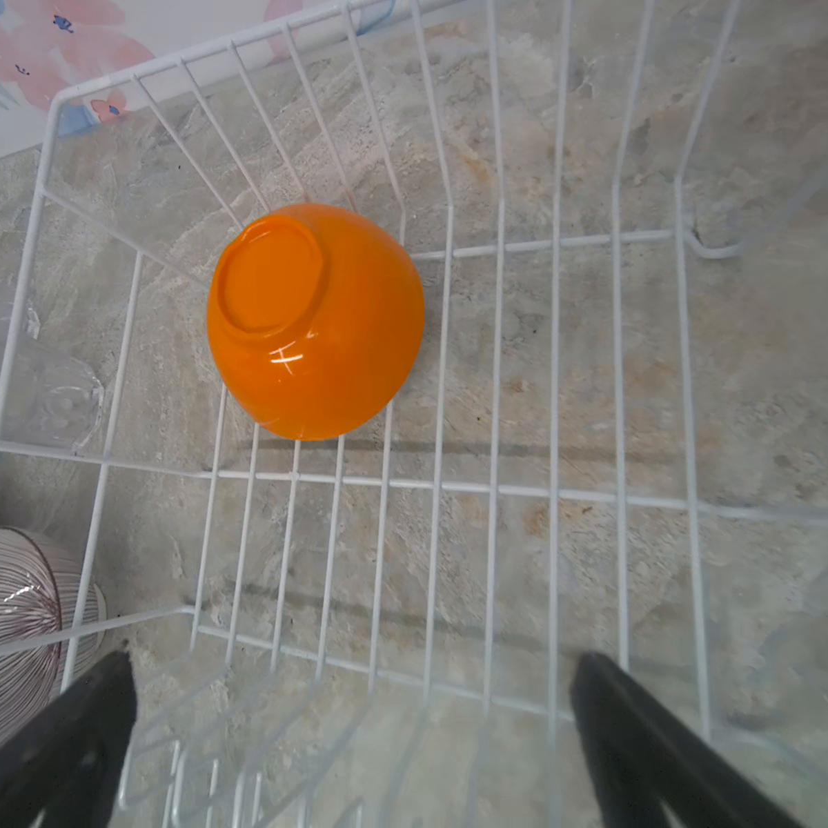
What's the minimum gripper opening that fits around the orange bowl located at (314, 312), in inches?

3.9 inches

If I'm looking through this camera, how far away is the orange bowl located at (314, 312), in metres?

0.196 metres

